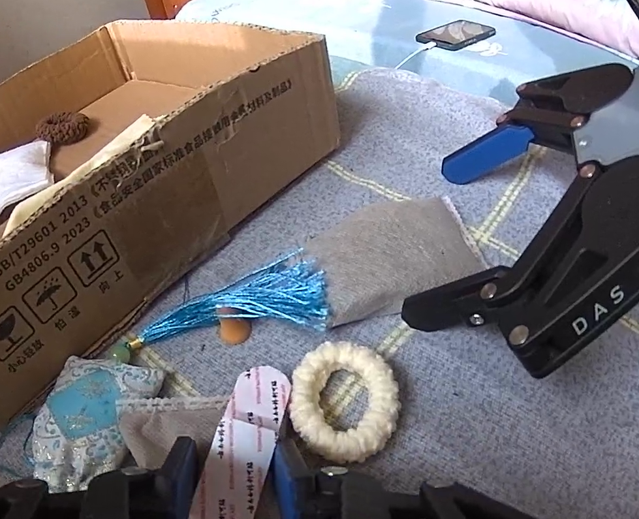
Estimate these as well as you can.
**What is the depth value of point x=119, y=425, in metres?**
Roughly 0.160 m from the viewpoint.

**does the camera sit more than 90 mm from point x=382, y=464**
Yep.

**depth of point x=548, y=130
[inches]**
About 8.3 in.

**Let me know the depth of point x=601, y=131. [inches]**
That's 6.8 in.

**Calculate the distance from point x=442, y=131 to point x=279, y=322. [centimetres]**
About 18.1 cm, straight-line.

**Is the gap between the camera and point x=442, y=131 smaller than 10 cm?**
Nope.

